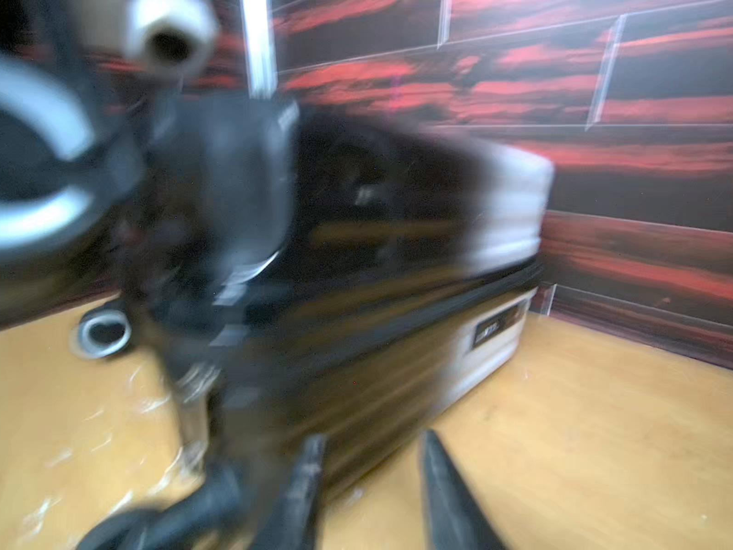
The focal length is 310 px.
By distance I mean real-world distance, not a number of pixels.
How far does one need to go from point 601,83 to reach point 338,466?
1.666 feet

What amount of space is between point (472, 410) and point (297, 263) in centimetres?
27.2

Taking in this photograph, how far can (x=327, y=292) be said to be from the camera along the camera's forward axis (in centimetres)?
16.1

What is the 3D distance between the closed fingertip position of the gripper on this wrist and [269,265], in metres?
0.080

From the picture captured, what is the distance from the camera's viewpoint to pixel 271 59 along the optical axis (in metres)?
0.703

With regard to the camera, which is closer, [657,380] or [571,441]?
[571,441]

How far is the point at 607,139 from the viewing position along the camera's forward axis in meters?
0.409

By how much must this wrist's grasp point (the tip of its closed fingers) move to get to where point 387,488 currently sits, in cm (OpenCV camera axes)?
(1.8, 11.3, 15.7)

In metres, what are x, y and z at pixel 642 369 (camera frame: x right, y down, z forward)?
(0.342, 0.109, 0.388)

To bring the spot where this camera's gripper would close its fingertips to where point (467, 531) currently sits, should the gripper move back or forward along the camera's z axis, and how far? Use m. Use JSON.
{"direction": "back", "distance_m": 0.034}

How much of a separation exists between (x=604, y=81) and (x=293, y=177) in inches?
18.33

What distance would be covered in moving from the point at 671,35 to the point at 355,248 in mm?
462

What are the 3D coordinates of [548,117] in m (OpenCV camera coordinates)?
(0.256, -0.207, 0.438)

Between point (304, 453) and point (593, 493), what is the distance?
29.0cm

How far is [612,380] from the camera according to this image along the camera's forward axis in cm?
37.2

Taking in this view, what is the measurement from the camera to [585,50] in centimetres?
39.5

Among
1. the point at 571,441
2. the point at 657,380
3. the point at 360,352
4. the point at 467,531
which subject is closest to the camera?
the point at 467,531

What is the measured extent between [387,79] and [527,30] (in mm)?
226

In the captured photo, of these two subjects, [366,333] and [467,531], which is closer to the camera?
[467,531]

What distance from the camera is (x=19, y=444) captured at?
28.1 centimetres

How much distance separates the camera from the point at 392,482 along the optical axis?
25.8cm

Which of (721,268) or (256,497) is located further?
(721,268)

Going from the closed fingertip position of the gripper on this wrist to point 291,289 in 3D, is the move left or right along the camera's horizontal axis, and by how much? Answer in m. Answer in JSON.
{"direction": "left", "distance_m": 0.035}

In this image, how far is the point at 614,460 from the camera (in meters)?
0.282

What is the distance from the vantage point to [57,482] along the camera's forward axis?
0.253 m

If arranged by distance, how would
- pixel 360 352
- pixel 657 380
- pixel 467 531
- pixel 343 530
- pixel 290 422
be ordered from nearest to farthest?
pixel 467 531 → pixel 290 422 → pixel 360 352 → pixel 343 530 → pixel 657 380

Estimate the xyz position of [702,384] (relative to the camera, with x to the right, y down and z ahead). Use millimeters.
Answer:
(394, 120, 368)
